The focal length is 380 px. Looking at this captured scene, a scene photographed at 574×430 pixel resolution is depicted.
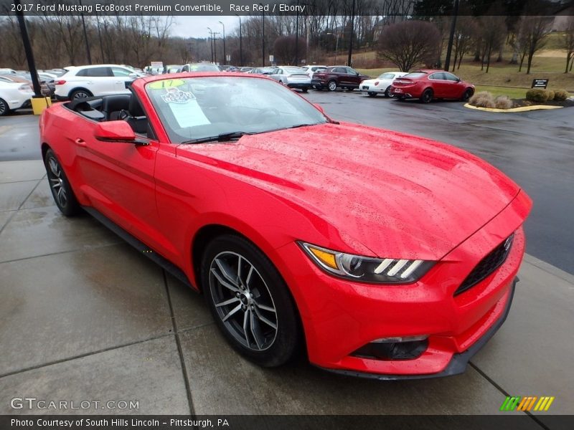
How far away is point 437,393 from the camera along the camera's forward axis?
6.40ft

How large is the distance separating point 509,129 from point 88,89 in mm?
14968

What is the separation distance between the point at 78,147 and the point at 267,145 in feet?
6.68

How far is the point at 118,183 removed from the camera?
2.88 meters

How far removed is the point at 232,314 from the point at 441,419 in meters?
1.19

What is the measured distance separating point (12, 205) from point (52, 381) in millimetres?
3448

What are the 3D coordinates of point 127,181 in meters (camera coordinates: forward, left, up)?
(2.74, 1.15, 0.24)

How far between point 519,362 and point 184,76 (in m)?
3.06

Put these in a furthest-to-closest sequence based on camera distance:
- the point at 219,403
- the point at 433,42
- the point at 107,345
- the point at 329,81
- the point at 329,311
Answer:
the point at 433,42
the point at 329,81
the point at 107,345
the point at 219,403
the point at 329,311

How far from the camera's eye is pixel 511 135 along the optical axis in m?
9.66

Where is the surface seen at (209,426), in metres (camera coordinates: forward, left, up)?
(1.79, 0.37, -1.00)

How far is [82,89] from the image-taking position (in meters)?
14.9

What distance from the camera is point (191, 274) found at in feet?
7.68

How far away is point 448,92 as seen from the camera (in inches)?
760

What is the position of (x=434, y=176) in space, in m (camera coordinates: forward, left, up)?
(2.02, -0.79, 0.20)

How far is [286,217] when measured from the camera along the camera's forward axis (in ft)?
5.49

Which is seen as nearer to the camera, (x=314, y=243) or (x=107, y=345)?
(x=314, y=243)

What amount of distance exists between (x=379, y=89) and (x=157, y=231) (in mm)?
21586

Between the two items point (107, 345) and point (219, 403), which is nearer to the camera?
point (219, 403)

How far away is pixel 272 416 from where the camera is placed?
1.82m

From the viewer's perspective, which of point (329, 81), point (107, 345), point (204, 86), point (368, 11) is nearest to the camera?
point (107, 345)

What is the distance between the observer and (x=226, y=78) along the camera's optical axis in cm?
324

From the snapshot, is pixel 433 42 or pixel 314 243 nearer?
pixel 314 243
